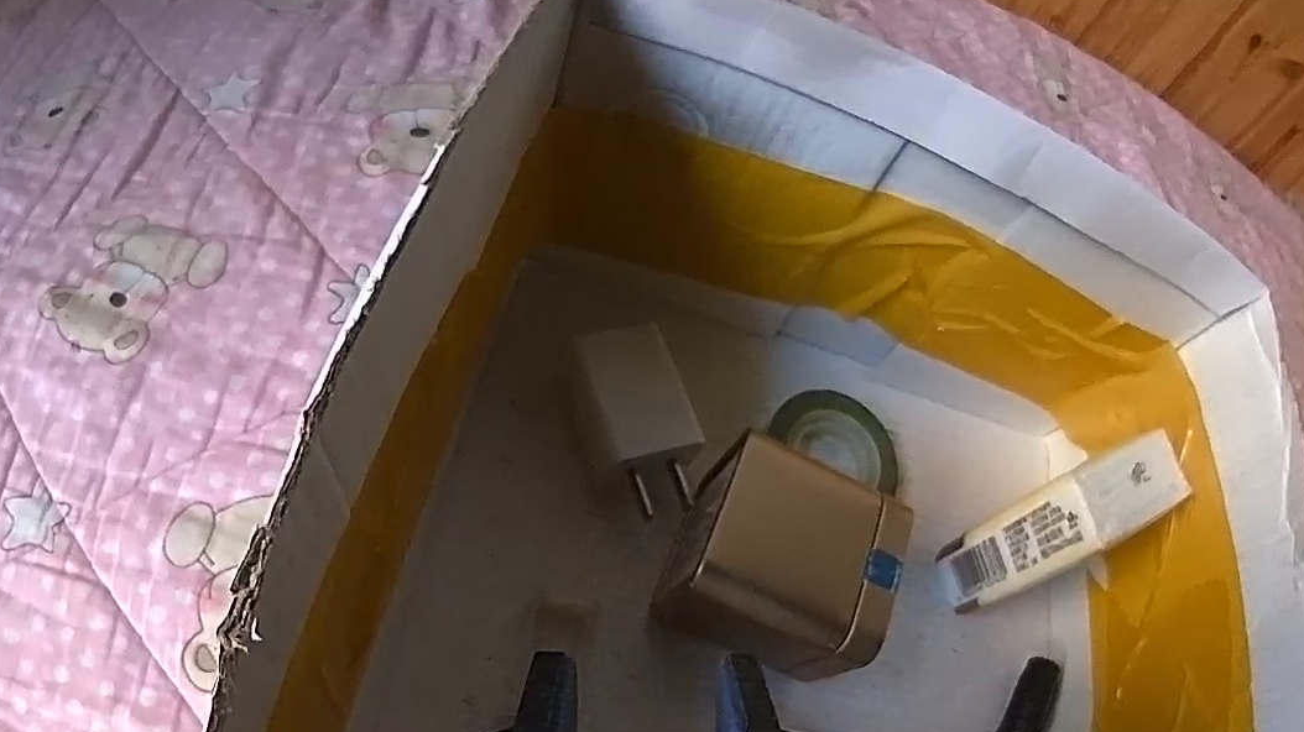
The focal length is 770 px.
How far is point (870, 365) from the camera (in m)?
0.26
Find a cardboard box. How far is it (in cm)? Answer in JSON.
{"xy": [896, 155], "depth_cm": 17.7}
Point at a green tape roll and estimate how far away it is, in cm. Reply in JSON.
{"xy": [834, 433], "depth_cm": 24.6}
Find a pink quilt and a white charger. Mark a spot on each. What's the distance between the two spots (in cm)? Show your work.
Pink quilt: at (92, 217), depth ≈ 21.7 cm
White charger: at (642, 402), depth ≈ 21.7 cm
Offset in the image plane ≈ 21.5 cm
Depth offset = 21.7 − 21.7 = 0.0 cm
Distance = √(offset in the image plane² + depth offset²) = √(21.5² + 0.0²) = 21.5 cm
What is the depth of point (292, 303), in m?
0.22
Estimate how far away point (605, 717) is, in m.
0.20
